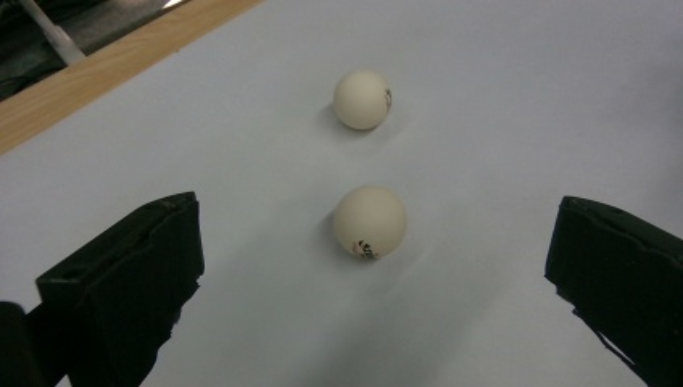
- does the camera sit more than 100 millimetres from the point at (242, 257)
Yes or no?
- yes
- does the camera sit more than 100 millimetres from the point at (545, 370)
Yes or no?
- yes
- does the camera sit more than 200 millimetres from the point at (150, 76)
Yes or no?
- yes
- does the camera sit more than 100 millimetres from the point at (525, 200)
Yes or no?
- yes
- does the camera sit more than 600 millimetres from the point at (432, 52)
Yes or no?
- no
